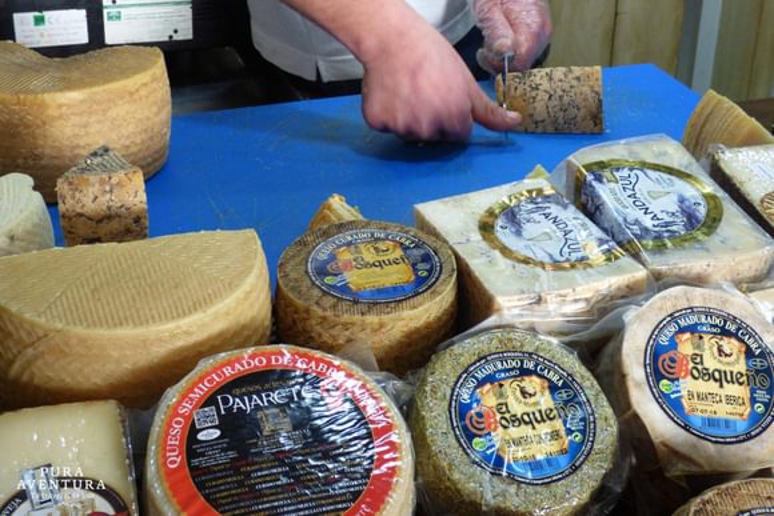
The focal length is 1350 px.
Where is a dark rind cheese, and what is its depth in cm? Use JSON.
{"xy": [379, 298], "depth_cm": 85.9}
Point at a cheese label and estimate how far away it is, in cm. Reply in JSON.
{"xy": [522, 418], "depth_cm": 80.1}
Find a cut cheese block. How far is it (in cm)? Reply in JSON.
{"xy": [529, 254], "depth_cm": 90.3}
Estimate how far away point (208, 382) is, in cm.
78.1
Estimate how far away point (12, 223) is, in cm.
92.1
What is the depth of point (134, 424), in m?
0.792
